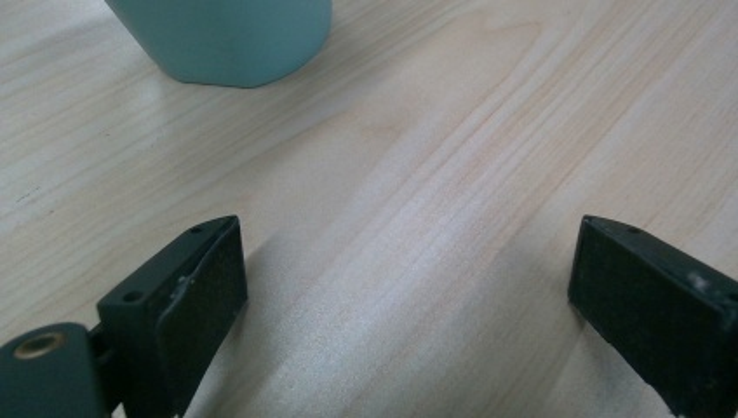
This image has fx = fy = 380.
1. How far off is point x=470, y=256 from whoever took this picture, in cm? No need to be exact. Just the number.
11
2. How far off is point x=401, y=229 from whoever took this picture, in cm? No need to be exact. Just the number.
11
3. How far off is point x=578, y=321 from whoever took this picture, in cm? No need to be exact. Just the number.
10
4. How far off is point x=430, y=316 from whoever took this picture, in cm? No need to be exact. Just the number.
10
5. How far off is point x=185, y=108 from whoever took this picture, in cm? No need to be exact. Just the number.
13
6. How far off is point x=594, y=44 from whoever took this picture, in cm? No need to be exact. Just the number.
15
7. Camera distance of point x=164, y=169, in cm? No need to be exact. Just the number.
12
